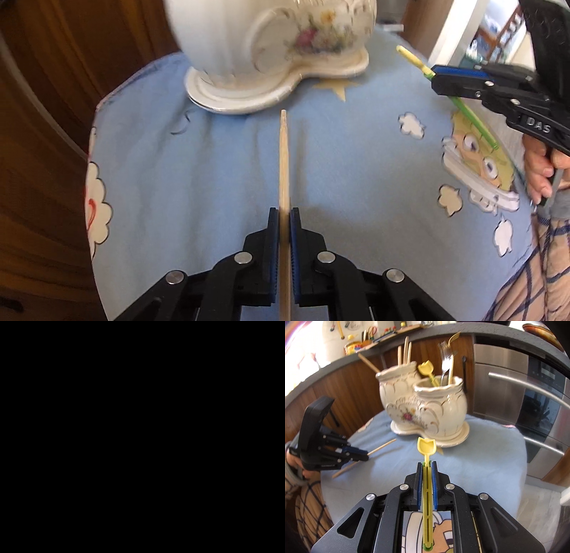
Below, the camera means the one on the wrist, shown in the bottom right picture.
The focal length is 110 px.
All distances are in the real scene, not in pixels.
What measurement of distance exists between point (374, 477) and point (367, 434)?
0.15 meters

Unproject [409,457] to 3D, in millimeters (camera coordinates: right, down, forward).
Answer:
(-37, 35, 209)

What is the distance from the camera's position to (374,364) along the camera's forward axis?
434 mm

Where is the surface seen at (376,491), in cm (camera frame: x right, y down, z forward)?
(-8.8, 9.1, 15.9)

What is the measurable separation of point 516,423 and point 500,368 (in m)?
0.23

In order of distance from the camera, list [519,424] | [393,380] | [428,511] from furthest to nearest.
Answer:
[519,424], [393,380], [428,511]

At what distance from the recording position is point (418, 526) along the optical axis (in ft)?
0.38

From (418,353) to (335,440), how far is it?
449mm

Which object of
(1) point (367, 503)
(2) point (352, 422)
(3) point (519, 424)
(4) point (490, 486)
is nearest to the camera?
(1) point (367, 503)

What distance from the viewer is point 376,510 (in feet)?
0.20

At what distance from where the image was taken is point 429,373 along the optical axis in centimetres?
17.6

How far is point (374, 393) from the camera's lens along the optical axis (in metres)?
0.51

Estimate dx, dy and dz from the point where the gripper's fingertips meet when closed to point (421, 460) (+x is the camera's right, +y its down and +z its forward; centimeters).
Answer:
(-1.3, 0.2, 7.0)

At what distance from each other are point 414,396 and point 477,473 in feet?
0.54

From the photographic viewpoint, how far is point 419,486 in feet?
0.28

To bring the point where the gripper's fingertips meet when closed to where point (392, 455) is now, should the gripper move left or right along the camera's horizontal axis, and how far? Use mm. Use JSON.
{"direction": "left", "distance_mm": 72}

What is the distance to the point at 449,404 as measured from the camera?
0.481 ft

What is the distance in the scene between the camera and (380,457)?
8.48 inches

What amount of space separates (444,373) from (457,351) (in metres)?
0.24

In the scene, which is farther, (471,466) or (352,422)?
(352,422)

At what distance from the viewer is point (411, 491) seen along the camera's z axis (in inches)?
3.11

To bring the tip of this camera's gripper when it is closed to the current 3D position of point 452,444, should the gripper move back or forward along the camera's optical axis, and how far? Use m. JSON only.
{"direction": "forward", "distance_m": 0.058}

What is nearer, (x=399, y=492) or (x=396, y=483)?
(x=399, y=492)

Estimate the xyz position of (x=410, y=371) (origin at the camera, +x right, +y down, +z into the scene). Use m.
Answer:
(-0.030, -0.118, 0.165)

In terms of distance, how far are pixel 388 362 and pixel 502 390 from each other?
22.29 inches

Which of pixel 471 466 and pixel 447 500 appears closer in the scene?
pixel 447 500

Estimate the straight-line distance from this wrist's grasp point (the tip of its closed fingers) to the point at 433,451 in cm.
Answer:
2.2
